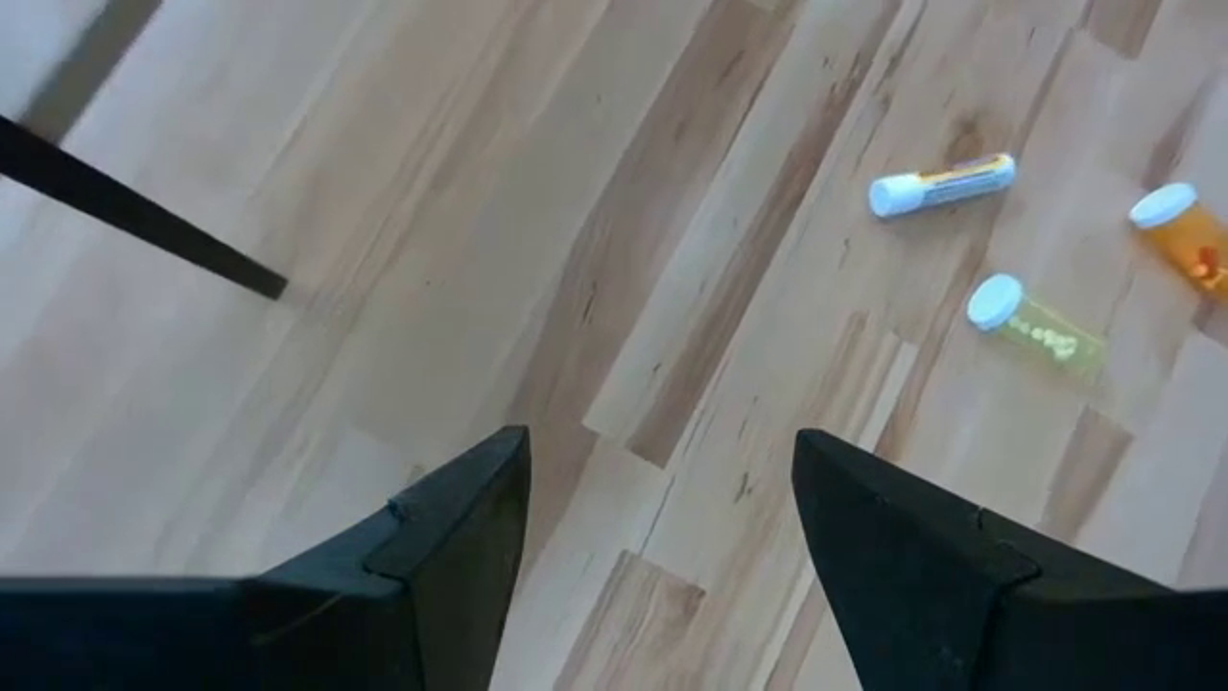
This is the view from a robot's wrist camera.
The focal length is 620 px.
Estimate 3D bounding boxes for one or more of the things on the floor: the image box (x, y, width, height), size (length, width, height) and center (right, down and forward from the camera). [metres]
1. yellow pill bottle: [967, 274, 138, 104], [0.082, 0.027, 0.021], [0.218, -0.008, 0.307] m
2. white lip balm tube: [869, 154, 148, 65], [0.073, 0.018, 0.017], [0.164, -0.079, 0.310] m

